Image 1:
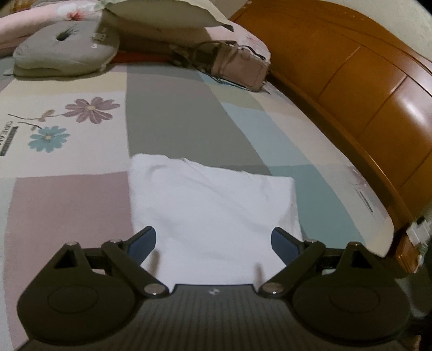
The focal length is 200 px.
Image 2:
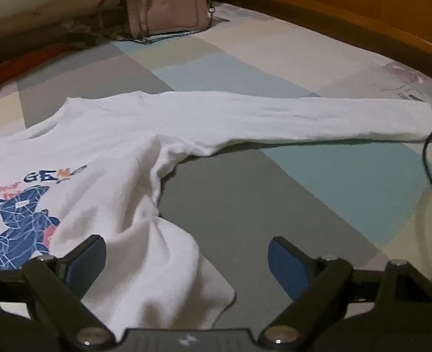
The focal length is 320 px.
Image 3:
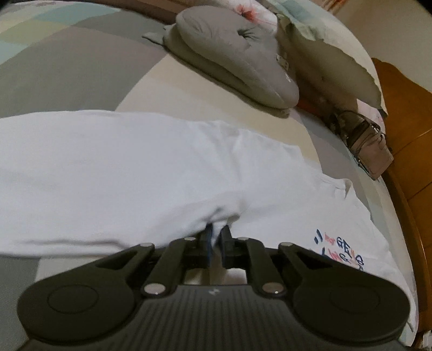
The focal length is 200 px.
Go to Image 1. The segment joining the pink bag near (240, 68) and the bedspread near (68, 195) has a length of 0.682 meters.
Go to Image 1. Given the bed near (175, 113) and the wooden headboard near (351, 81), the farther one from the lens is the wooden headboard.
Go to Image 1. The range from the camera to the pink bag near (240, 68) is 0.645 meters.
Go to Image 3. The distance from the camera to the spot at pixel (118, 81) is 0.207 meters.
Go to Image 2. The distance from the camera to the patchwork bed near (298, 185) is 0.339 meters.
